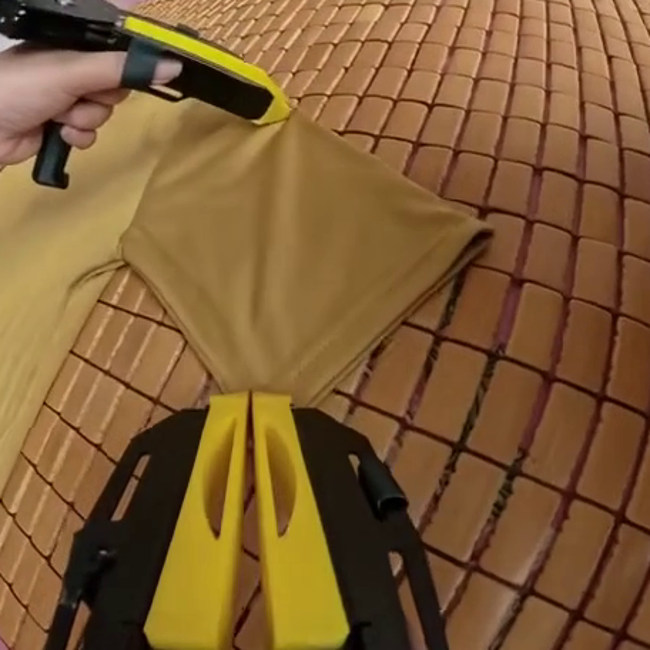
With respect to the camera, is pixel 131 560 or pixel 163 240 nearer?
pixel 131 560

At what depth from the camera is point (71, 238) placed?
30.4cm

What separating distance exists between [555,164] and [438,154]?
7.0cm

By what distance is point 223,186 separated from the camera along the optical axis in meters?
0.267

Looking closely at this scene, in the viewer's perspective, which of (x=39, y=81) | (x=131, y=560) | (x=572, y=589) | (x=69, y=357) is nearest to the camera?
(x=131, y=560)

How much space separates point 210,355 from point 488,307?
14.4cm

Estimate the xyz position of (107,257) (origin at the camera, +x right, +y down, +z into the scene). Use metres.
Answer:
(-0.164, -0.057, 0.276)

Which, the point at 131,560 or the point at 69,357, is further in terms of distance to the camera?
the point at 69,357

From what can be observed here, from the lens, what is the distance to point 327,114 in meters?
0.277

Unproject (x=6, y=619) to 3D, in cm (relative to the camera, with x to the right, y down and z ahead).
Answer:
(-21.4, 19.9, 16.3)

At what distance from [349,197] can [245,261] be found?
7.1 cm

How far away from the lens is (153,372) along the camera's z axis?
21.7 centimetres

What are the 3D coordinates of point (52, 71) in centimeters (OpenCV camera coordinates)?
(-14.6, -15.6, 17.3)

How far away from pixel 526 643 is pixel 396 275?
175 mm

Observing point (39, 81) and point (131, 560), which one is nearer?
point (131, 560)

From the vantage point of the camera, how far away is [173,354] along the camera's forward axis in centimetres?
21.9

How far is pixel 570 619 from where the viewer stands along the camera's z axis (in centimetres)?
11.7

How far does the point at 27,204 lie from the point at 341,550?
0.497 meters

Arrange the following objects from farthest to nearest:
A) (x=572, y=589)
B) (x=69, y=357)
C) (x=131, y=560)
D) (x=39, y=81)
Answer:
(x=69, y=357) > (x=39, y=81) > (x=572, y=589) > (x=131, y=560)

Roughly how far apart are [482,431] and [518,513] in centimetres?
3.8

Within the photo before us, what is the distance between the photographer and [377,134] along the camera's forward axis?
0.255 m

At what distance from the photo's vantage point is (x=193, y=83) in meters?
0.223

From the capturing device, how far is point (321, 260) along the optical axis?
21.7 centimetres
